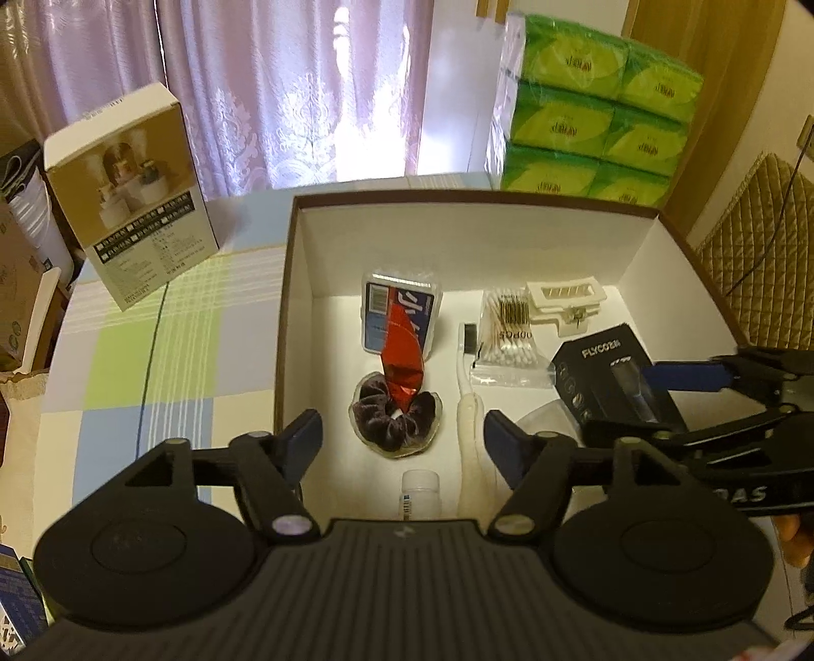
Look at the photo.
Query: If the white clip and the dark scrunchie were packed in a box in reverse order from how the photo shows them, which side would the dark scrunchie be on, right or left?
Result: right
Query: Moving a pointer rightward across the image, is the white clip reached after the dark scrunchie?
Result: yes
